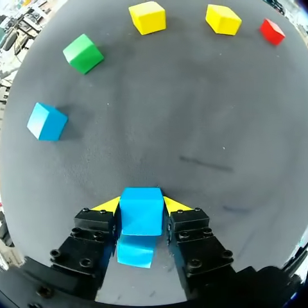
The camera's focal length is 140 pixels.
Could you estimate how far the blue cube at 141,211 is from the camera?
about 0.084 m
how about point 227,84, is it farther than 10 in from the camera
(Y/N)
N
